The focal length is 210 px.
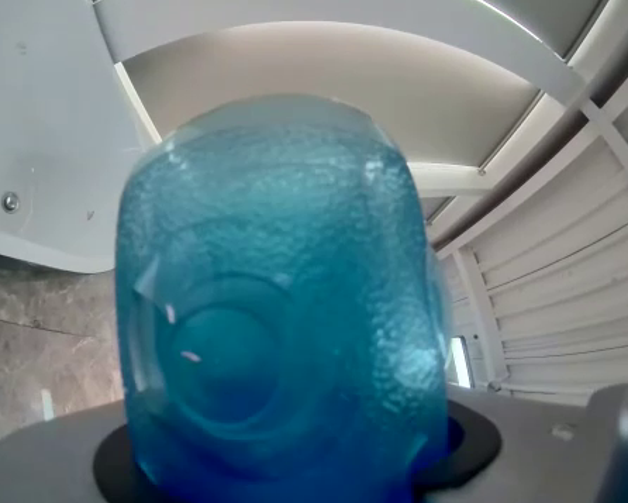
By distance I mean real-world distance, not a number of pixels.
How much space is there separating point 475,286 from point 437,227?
0.722 metres

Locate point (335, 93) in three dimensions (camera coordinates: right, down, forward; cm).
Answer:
(10.6, -72.1, 87.2)

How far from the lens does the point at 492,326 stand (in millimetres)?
1692

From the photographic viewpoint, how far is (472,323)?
178.3 cm

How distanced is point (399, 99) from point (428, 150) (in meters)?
0.425

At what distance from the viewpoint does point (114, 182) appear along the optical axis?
718 millimetres

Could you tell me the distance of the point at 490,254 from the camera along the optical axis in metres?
1.745

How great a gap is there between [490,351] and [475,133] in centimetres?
192.2

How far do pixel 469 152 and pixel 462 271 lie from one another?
3.999 feet

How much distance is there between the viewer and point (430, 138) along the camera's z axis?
1132 millimetres

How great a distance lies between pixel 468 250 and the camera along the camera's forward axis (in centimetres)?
191.3

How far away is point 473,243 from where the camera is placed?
1.868 meters

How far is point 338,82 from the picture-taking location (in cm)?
82.4

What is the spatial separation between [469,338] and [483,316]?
10.80 inches

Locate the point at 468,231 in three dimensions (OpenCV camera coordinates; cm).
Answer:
(146.8, -21.9, 182.1)

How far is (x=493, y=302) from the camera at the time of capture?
1.703m

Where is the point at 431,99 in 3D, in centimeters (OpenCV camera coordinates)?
(59.4, -77.8, 90.8)
